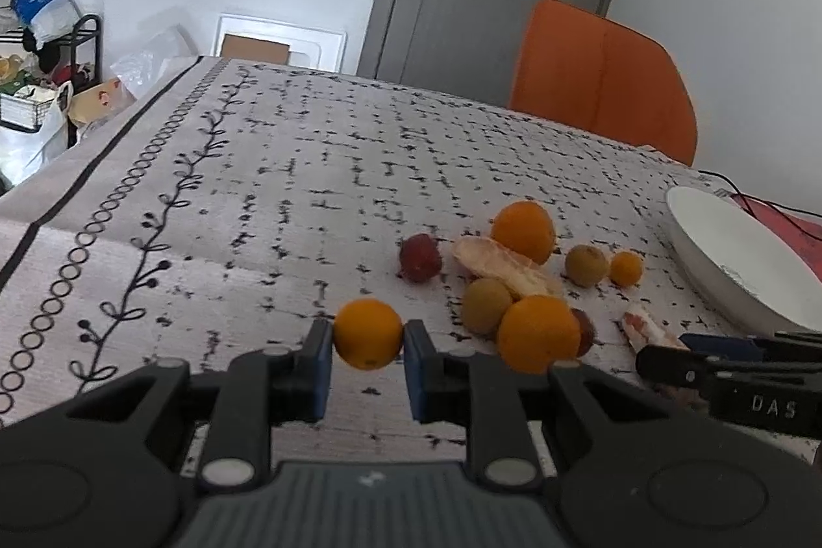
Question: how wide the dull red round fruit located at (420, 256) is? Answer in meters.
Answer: 0.022 m

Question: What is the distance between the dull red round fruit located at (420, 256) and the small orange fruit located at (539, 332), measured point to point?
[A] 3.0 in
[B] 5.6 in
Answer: A

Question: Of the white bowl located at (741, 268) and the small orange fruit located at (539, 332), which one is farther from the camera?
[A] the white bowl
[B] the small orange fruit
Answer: A

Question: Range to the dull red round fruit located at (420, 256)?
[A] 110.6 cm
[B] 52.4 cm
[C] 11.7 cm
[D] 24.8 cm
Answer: D

